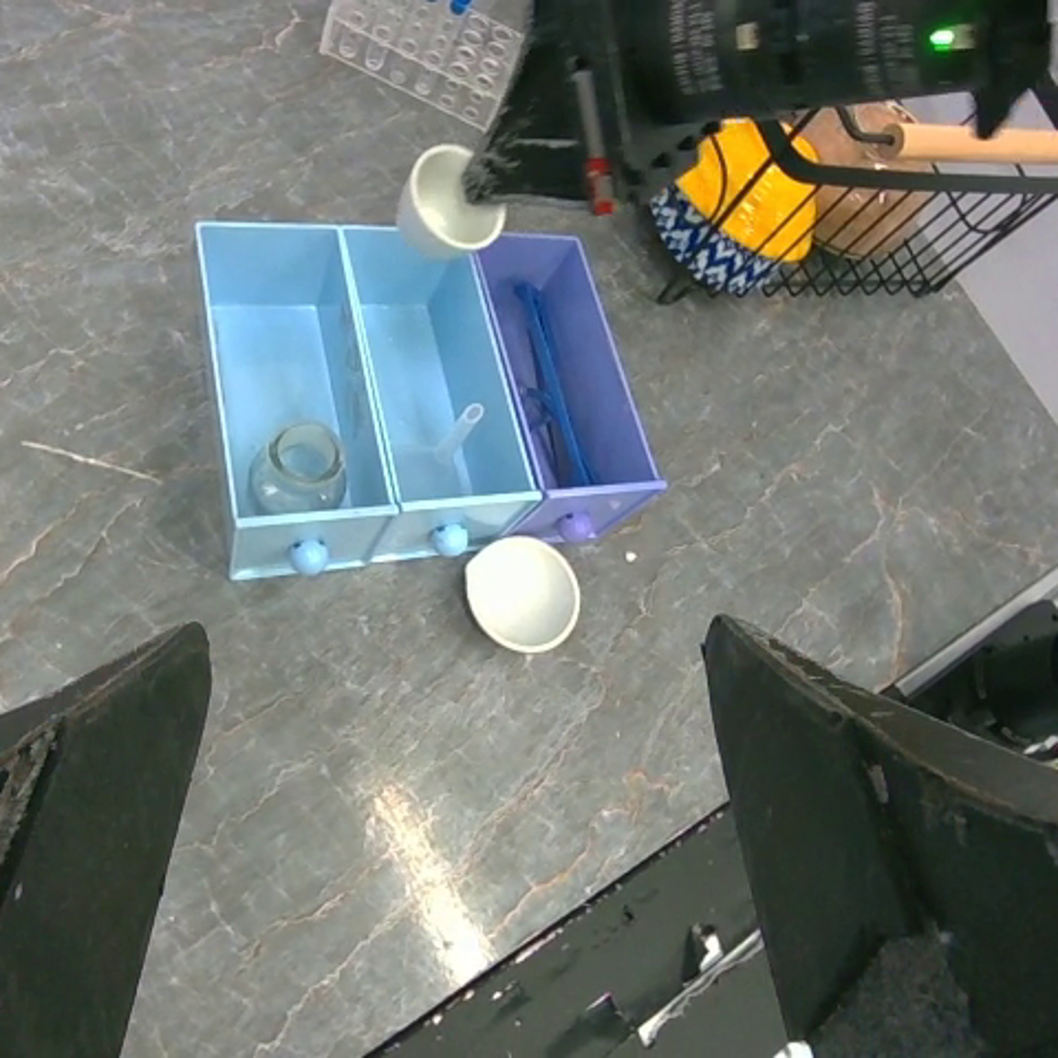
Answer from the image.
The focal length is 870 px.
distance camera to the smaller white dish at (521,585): 47.7 cm.
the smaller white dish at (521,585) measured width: 6.5 cm.
